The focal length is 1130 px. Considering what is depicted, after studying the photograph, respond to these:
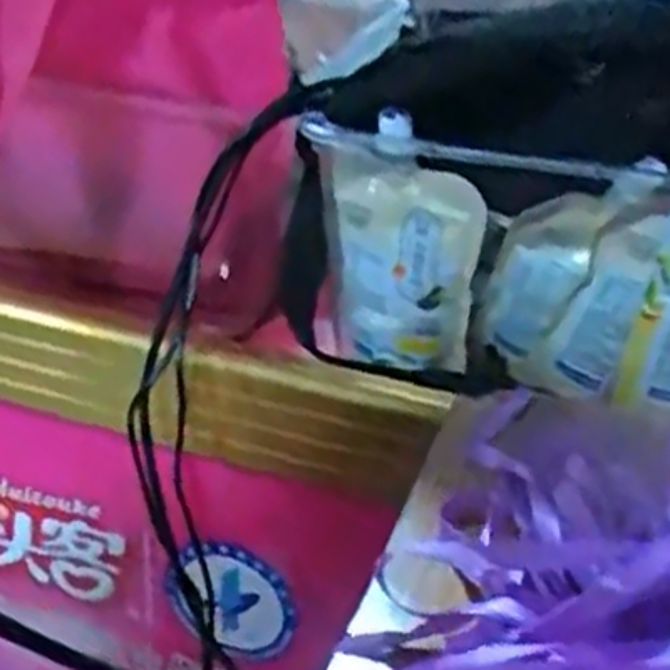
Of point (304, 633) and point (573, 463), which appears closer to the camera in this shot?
point (573, 463)

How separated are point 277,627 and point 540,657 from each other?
1.231 ft

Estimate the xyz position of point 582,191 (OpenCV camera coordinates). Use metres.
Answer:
(0.122, -0.070, 0.559)

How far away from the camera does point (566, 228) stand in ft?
1.925

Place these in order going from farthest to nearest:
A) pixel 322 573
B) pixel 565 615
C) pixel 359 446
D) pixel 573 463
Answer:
pixel 322 573, pixel 359 446, pixel 573 463, pixel 565 615

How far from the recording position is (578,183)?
555 millimetres

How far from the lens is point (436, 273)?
582 millimetres

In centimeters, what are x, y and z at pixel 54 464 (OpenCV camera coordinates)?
(-17.5, 8.1, 70.3)

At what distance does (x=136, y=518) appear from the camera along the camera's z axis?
0.699m

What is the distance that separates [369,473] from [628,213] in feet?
0.607

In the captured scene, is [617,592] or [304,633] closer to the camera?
[617,592]

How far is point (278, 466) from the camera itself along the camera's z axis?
615mm

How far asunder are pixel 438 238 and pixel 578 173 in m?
0.076

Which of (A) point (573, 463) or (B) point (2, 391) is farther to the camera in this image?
(B) point (2, 391)

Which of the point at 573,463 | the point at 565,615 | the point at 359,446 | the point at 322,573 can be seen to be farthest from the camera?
the point at 322,573

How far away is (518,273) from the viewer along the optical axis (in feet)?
1.998

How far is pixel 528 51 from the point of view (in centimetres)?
63.9

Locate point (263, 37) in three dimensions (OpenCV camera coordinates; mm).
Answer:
(-36, -150, 583)

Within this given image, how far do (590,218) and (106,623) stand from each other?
423mm

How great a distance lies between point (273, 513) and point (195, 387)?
0.088 meters

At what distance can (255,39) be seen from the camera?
1.908 feet

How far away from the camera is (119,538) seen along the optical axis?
0.716 m

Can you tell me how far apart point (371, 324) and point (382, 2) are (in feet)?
0.965
